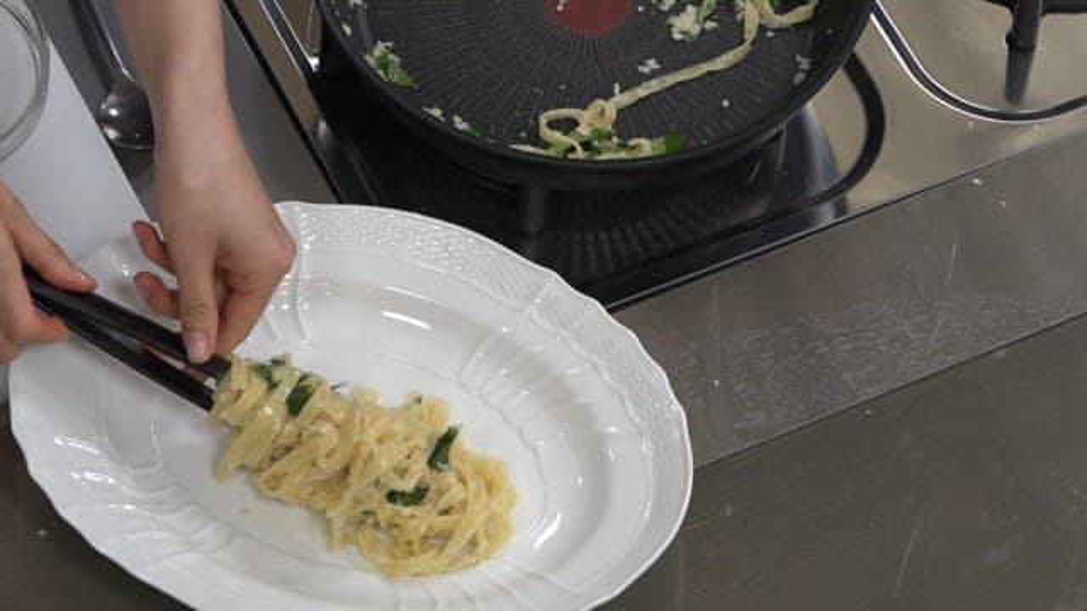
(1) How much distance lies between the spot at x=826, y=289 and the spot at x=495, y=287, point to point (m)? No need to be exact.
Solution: About 0.3 m.
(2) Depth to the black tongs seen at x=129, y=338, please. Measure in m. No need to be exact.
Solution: About 1.5 m.
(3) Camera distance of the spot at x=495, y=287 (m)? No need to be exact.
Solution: About 1.6 m.
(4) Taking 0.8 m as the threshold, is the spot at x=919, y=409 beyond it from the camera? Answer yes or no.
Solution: Yes.
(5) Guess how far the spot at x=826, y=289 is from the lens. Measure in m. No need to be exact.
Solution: About 1.7 m.
